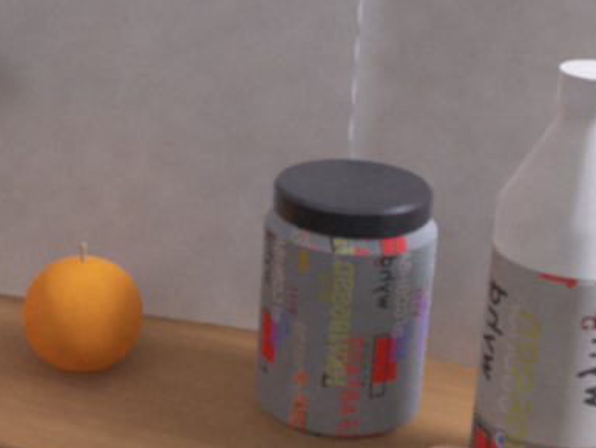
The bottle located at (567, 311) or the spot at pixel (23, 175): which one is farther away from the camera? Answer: the spot at pixel (23, 175)
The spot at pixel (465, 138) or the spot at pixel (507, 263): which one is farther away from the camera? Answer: the spot at pixel (465, 138)
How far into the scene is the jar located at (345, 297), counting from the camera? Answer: 660mm
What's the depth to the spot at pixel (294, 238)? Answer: 663mm
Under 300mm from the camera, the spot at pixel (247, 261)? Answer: nope
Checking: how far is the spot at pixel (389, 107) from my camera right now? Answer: 742mm
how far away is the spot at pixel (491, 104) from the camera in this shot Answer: 727mm
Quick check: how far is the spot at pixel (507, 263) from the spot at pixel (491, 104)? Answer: 139mm
